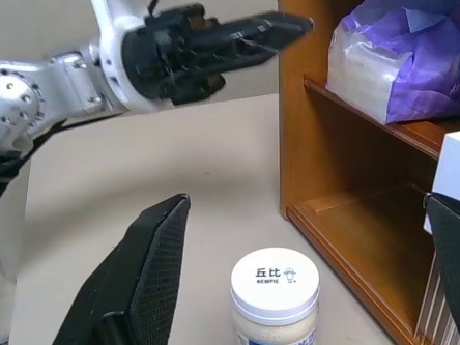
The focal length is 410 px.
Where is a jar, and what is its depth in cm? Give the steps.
Pixel: (274, 280)
Endpoints: (233, 317), (316, 317)
Apparent span = 316 - 233 = 83 px
True span ≈ 4.6 cm
Distance = focal length × true span / apparent span = 410 × 4.6 / 83 = 22.7 cm
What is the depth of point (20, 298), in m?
0.328
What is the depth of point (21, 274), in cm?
35.2
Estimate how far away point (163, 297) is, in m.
0.085
